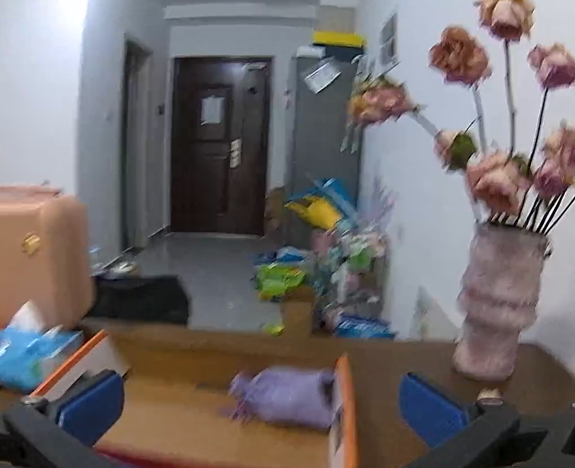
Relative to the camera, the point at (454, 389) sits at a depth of 0.57 m.
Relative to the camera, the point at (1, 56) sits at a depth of 2.43 m.
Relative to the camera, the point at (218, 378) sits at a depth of 0.53 m.
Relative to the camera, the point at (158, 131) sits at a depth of 4.42 m.
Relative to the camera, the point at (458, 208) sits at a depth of 1.31 m.
